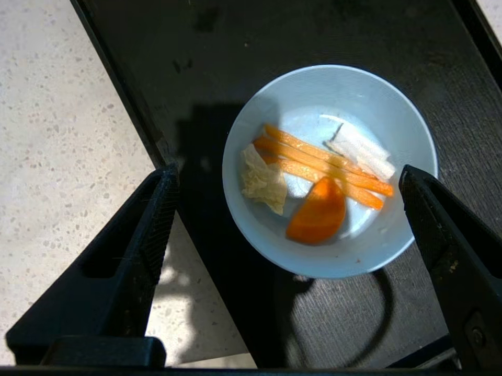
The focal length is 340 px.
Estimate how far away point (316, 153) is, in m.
0.226
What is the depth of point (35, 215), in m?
0.242
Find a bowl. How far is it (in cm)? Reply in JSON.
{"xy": [320, 97], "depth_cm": 21.9}
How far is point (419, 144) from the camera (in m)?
0.197
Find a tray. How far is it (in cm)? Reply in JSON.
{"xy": [192, 53], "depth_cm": 24.3}
